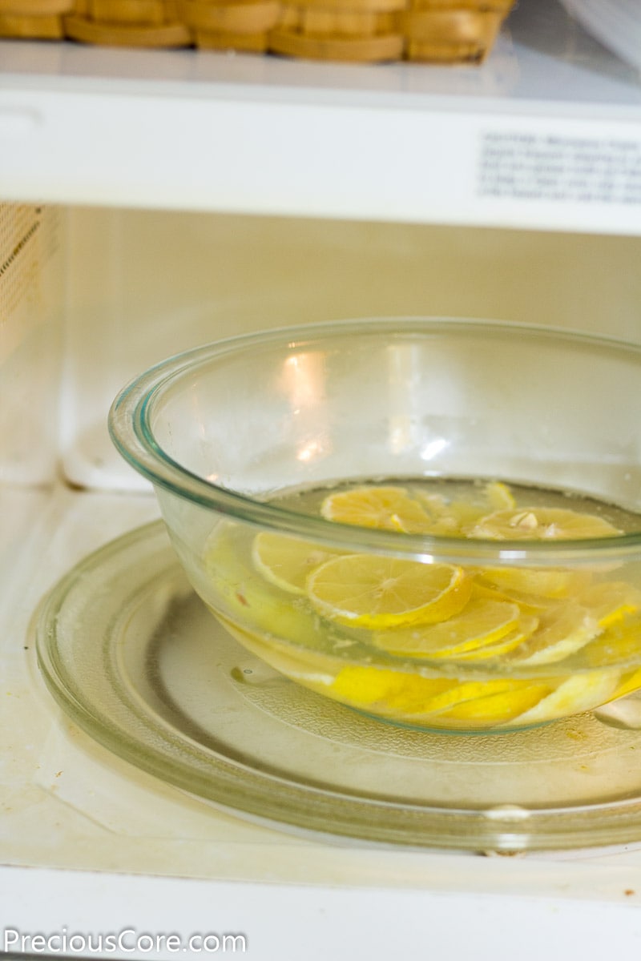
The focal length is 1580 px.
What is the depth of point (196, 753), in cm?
51.3
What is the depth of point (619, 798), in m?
0.503
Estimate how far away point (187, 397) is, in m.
0.604
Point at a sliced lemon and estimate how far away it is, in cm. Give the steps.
Pixel: (385, 590)
Opposite edges: (307, 588), (468, 592)
Apparent size = √((468 − 307)² + (592 − 588)²) = 161 px
Physical size ≈ 5.5 cm
Distance = focal length × physical size / apparent size = 1580 × 5.5 / 161 = 54.0 cm
